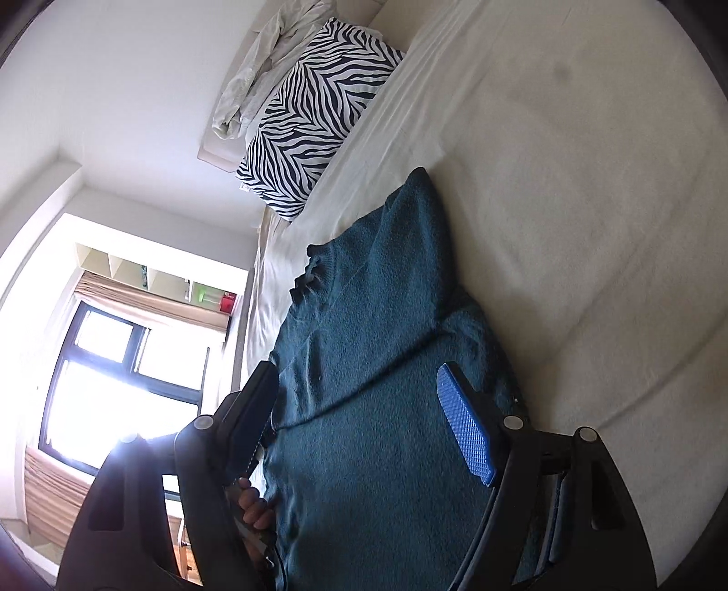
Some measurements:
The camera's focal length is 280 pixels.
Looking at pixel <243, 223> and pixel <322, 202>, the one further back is pixel <243, 223>.
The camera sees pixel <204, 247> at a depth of 1.96 meters.
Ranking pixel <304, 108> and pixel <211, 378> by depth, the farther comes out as pixel <211, 378>.
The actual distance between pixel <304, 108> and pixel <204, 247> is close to 1.74 meters.
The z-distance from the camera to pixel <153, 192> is 1.76 meters.
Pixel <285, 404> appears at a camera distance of 0.39 meters.
